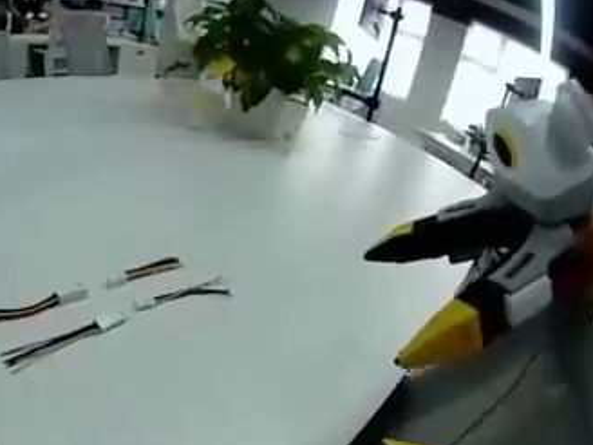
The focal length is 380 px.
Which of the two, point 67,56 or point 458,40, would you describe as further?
point 458,40

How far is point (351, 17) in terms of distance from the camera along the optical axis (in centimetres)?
533.0

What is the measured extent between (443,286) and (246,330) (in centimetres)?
36.0

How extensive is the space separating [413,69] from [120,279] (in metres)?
5.589

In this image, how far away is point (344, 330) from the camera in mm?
376

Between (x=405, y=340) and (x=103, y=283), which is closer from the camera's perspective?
(x=103, y=283)

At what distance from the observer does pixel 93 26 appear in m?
2.206

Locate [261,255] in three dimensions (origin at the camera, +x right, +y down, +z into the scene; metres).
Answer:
(-0.041, 0.038, 0.439)

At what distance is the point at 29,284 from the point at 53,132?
433 millimetres

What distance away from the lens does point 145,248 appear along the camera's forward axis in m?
0.370

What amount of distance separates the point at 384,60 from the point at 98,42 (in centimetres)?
195.2

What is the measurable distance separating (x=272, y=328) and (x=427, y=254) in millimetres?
155

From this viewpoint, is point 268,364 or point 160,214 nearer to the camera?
point 268,364

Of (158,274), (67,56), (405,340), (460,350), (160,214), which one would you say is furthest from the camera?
(67,56)

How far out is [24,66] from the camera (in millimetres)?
2413

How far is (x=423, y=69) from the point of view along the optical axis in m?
4.983

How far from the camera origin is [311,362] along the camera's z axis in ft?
1.043

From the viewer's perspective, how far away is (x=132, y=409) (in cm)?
21.2

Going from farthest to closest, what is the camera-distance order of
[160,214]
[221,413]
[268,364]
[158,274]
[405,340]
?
[160,214]
[405,340]
[158,274]
[268,364]
[221,413]

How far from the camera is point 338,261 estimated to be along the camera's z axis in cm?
49.6

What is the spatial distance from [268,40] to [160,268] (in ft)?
1.935

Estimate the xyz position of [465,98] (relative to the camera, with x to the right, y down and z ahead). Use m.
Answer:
(2.455, -1.736, 4.802)

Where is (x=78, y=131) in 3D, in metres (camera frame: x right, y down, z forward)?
(-0.388, -0.181, 0.608)
